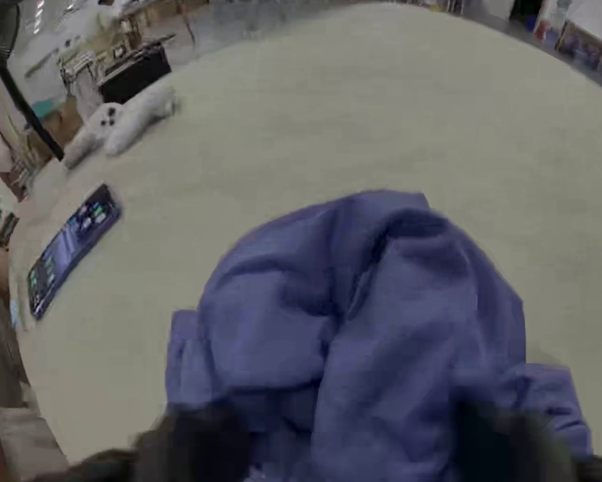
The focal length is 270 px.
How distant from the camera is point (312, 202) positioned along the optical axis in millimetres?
221

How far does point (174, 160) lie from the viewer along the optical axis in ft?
0.954

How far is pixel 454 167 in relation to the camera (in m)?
0.224

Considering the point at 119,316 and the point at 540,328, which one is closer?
the point at 540,328

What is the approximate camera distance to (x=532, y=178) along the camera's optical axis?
0.209m

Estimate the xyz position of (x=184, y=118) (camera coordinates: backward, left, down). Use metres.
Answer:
(-0.349, 0.171, -0.175)

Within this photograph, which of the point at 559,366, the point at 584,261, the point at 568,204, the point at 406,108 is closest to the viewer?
the point at 559,366

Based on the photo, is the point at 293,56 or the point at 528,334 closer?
the point at 528,334

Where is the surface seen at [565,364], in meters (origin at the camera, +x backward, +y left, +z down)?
(-0.112, -0.184, 0.082)

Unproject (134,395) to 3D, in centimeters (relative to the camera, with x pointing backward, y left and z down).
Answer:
(-16.1, 13.3, 10.7)

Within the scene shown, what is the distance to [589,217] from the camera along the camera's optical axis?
0.569ft

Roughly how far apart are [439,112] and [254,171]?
0.744 ft

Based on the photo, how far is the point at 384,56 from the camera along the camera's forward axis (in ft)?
1.309

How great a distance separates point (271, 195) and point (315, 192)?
37mm

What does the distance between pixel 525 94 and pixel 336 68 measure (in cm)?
33.1

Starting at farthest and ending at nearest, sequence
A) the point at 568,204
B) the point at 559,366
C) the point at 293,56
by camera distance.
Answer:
the point at 293,56 > the point at 568,204 > the point at 559,366

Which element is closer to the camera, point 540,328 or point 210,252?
point 540,328

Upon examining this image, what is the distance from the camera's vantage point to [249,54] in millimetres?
473

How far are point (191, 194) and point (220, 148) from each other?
6.6cm

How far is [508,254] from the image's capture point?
0.167 metres

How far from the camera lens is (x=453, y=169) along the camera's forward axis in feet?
0.732

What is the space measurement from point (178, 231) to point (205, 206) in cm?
3.3

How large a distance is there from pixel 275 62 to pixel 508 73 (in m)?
0.449
